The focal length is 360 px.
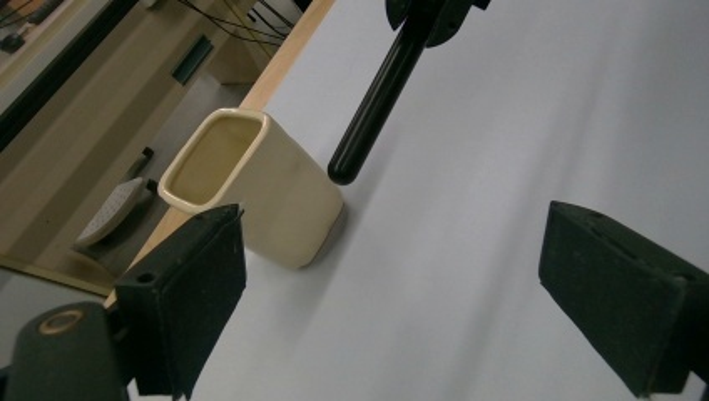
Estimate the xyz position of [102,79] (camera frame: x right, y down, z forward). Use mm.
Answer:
(-817, -392, 1164)

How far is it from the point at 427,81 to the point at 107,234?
1.947m

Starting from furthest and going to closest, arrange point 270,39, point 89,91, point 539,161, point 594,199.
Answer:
point 270,39, point 89,91, point 539,161, point 594,199

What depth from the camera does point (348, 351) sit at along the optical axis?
244mm

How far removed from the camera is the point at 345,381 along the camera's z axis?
23.5cm

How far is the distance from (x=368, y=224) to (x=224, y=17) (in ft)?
4.755

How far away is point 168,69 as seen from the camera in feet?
4.321

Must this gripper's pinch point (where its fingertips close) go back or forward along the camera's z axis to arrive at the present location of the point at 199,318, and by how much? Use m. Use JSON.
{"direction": "back", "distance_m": 0.040}

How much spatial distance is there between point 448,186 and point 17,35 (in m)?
1.449

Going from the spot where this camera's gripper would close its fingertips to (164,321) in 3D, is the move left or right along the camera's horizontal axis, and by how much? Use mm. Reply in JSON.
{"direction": "left", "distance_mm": 43}

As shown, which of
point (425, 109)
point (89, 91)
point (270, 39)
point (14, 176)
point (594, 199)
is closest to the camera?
point (594, 199)

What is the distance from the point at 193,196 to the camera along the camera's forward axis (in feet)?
0.900

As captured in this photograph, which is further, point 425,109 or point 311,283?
point 425,109

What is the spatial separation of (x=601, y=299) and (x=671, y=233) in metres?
0.165

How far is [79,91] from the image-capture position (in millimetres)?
1126

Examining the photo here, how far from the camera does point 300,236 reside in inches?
10.74

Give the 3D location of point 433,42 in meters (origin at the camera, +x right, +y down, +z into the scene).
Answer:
(0.030, -0.060, 0.137)

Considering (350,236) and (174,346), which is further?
(350,236)

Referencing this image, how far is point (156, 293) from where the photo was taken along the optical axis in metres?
0.060

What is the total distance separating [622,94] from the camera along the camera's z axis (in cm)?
24.4

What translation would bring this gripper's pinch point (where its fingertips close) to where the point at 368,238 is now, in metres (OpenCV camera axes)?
(0.001, 0.022, 0.170)

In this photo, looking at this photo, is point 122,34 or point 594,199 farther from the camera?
point 122,34

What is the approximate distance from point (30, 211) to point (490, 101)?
1372 mm

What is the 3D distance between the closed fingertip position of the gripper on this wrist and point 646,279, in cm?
6.5

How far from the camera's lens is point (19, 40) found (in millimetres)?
1087

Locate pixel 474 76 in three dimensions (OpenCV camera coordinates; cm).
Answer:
(10.4, -10.9, 31.8)

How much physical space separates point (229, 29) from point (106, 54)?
0.470 meters
